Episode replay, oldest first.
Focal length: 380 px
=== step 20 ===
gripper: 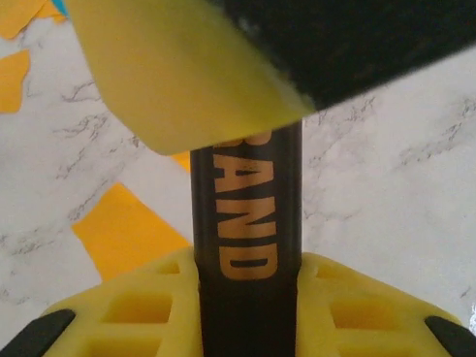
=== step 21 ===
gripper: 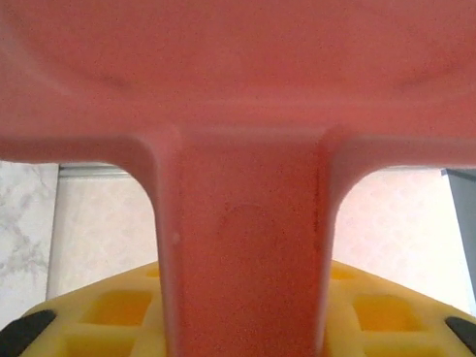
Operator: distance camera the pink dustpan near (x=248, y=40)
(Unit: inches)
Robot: roughly 3.0 inches
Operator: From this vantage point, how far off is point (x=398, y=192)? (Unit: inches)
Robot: roughly 37.0 inches
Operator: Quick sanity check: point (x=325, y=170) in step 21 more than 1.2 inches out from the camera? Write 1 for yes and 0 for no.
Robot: 1
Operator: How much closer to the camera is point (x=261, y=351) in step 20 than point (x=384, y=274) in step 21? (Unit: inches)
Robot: 31.9 inches
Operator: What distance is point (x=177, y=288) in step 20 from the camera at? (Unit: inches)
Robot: roughly 2.8 inches
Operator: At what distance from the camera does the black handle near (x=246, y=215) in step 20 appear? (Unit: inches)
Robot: roughly 2.8 inches
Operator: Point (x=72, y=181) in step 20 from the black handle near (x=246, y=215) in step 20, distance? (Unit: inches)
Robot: roughly 7.5 inches
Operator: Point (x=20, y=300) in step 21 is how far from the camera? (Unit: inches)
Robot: roughly 26.5 inches
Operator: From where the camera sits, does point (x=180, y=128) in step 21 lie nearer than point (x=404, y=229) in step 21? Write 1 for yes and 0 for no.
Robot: 1
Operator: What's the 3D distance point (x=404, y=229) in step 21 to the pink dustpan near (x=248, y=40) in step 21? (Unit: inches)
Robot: roughly 37.0 inches
